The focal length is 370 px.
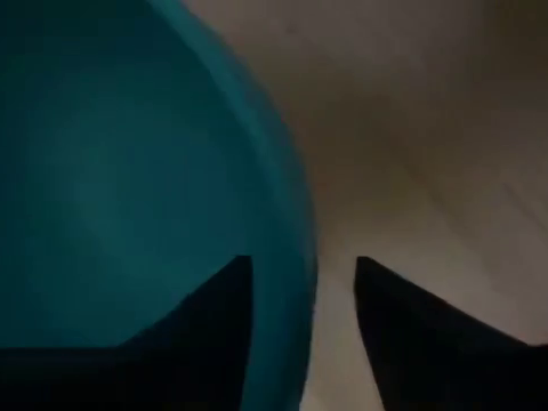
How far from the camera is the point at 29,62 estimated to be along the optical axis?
0.431ft

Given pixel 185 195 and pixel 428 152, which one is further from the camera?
pixel 185 195

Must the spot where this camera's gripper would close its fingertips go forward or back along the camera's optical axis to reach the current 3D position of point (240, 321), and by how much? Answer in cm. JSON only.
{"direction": "back", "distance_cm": 2.9}

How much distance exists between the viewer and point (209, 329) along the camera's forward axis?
0.064 metres

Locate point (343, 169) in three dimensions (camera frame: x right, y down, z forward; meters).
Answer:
(0.024, -0.013, 0.130)

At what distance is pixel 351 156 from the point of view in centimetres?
12.8

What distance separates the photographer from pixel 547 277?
117 millimetres

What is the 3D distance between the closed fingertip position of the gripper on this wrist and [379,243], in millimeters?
38

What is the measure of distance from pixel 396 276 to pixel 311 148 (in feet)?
0.197

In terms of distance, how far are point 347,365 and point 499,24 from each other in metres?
0.128

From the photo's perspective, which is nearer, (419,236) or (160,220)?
(419,236)

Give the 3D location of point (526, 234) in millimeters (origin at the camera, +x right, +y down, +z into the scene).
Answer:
(78, 9, 116)

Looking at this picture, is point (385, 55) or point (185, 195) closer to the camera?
point (385, 55)

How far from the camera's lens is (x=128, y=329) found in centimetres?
14.9

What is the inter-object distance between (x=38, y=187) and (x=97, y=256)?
3.8 cm

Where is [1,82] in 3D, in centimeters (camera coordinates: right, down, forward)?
(-10.0, -4.5, 13.3)

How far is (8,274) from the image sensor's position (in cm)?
14.7

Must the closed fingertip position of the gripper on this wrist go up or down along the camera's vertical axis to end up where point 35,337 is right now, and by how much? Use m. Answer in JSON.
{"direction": "down", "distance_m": 0.033}

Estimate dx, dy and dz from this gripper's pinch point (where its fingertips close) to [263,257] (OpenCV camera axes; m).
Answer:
(-0.012, 0.000, 0.023)

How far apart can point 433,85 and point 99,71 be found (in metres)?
0.116

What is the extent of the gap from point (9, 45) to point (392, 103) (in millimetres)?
132

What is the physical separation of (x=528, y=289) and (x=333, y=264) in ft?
0.205

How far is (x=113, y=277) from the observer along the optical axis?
156 millimetres

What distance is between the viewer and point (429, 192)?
0.122 meters

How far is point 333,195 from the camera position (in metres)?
0.134
